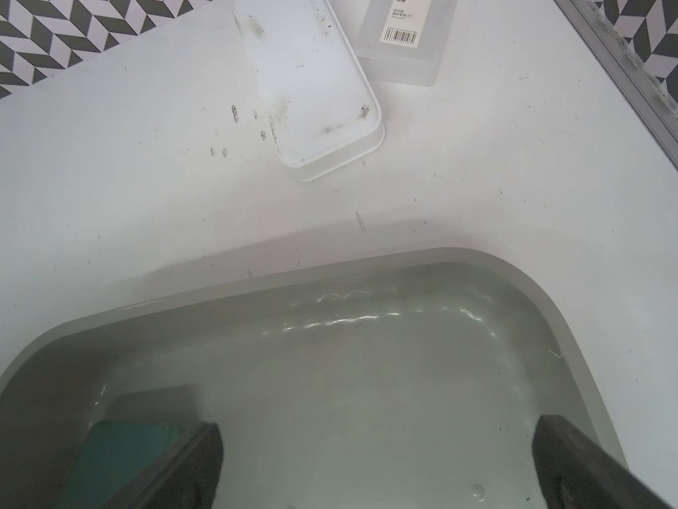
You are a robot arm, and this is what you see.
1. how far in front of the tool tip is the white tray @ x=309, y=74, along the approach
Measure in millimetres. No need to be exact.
About 249 millimetres
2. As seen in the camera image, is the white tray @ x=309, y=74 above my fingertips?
Yes
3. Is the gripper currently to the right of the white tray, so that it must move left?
Yes
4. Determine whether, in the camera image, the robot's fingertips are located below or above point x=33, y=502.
Above
